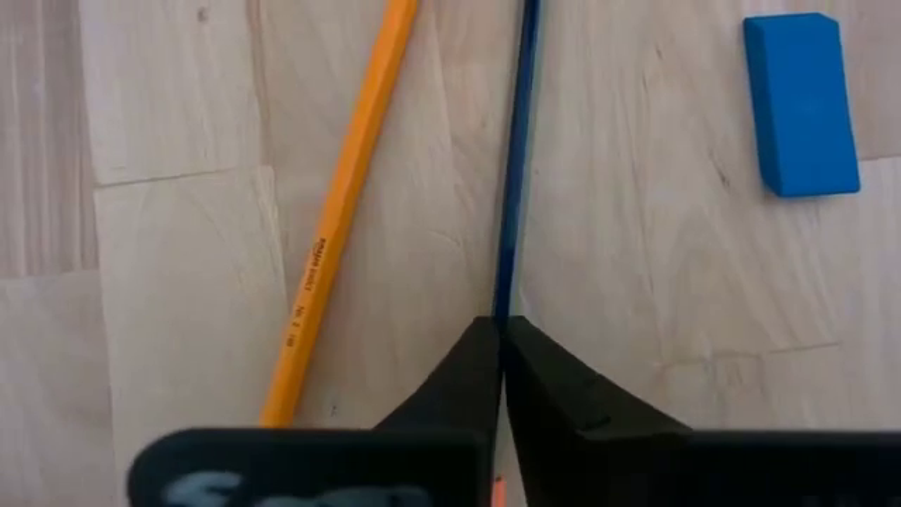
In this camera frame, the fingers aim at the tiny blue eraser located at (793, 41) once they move up.
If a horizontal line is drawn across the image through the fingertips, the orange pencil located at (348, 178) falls above it.
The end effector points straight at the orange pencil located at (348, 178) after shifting 1.4 in left and 1.3 in up.
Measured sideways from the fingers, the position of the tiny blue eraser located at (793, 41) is 3.1 in right.
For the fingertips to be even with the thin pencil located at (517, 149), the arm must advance 1.0 in.
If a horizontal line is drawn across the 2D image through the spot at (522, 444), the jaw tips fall above it.
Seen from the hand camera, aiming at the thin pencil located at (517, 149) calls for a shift up.
